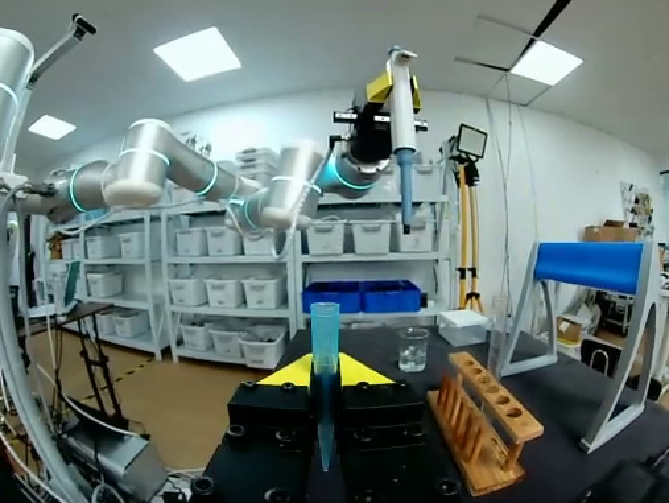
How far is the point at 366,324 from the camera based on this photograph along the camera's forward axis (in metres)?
2.339

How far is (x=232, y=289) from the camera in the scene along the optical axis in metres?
2.078

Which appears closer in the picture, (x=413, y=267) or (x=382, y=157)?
(x=382, y=157)

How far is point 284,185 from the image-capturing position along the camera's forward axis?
1.618ft

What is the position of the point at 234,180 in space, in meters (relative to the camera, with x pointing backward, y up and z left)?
(-0.759, 0.209, 0.292)

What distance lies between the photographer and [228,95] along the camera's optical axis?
2485 mm

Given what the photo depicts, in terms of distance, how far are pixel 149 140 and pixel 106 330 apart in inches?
115.94

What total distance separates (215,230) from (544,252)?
217.7cm

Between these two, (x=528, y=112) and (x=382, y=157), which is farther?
(x=528, y=112)

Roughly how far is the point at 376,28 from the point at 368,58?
41.3 centimetres

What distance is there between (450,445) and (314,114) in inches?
110.78

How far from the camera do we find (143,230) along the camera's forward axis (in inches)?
101.06

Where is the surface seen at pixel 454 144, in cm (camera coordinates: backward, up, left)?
(-175.0, 76.0, -85.6)

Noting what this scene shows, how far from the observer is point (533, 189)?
2.421 m

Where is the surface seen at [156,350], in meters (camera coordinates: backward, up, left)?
(-2.075, -0.913, 1.644)

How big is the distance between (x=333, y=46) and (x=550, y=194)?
8.946 ft

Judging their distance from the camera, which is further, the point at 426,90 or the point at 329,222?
the point at 426,90

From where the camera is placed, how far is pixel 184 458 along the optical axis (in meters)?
0.935

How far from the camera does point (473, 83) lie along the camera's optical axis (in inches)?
87.11

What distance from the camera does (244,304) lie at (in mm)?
2184

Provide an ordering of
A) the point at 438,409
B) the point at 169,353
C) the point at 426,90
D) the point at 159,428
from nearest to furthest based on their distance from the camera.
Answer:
1. the point at 438,409
2. the point at 159,428
3. the point at 169,353
4. the point at 426,90

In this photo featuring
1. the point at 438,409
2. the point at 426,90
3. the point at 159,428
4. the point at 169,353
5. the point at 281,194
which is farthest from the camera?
the point at 426,90

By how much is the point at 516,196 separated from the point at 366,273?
1.807 m
